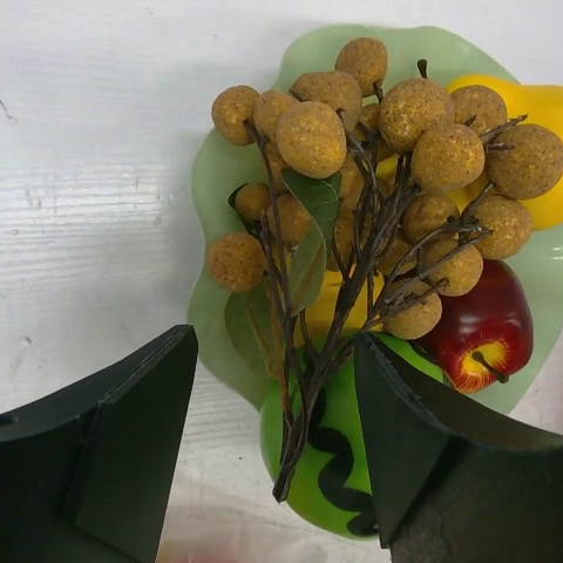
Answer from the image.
Query: If the red apple located at (480, 340) is handed over to where the green fruit located at (318, 499) sits, which way does it travel in the image, right or left?
Result: Left
Query: Suppose the red apple located at (480, 340) gets towed away from the green fruit located at (318, 499). Which side of the red apple located at (480, 340) is at the front, left or right?
Result: Right
